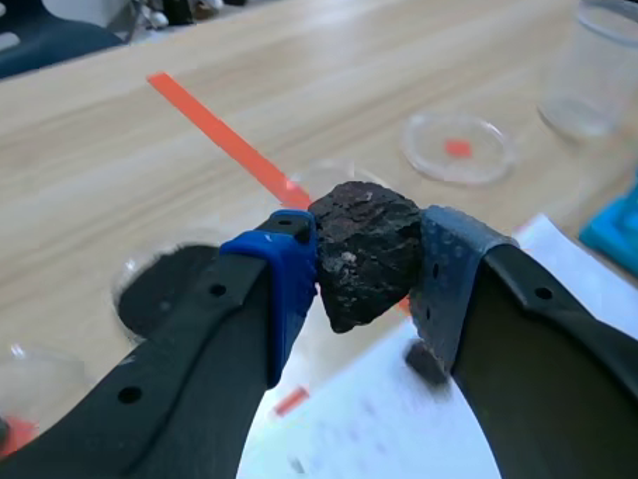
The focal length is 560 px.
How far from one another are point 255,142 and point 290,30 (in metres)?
0.196

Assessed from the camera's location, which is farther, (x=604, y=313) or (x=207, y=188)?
(x=207, y=188)

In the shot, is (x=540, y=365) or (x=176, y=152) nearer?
(x=540, y=365)

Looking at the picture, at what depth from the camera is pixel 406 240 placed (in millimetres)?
131

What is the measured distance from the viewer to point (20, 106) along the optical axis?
1.460 ft

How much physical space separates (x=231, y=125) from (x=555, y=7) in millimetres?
470

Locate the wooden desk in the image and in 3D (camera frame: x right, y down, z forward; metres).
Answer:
(28, 170), at (-0.209, -0.050, 0.394)

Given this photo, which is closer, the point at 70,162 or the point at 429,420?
the point at 429,420

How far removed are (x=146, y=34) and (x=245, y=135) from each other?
1.577 meters

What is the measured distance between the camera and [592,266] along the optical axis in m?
0.374

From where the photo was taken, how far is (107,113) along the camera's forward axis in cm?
44.8

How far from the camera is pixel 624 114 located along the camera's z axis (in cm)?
52.0

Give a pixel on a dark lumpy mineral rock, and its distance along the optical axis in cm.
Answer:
(368, 253), 13.0 cm

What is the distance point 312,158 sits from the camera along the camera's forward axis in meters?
0.432

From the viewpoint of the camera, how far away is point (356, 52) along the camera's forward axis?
554 millimetres

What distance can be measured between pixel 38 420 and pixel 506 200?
34.0cm

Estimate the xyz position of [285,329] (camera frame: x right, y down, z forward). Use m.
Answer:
(-0.007, 0.019, 0.120)

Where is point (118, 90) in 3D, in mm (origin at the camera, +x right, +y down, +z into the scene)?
(-172, -128, 472)

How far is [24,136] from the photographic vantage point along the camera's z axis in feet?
1.374
